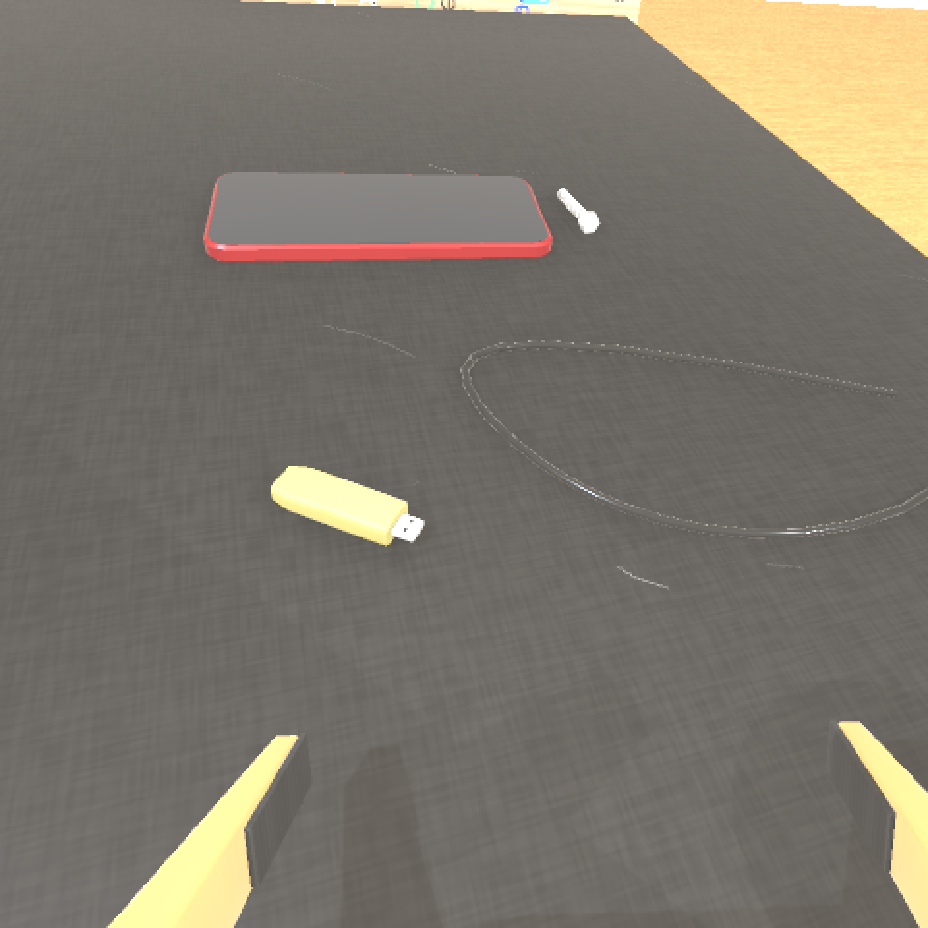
- distance gripper fingertips→the bolt?
- 28.2 centimetres.
- does the phone fall within 42 centimetres of gripper tips
- Yes.
- With depth held fixed, what translation aligns the gripper with the plug?
- Left: 6.5 centimetres, up: 3.1 centimetres.
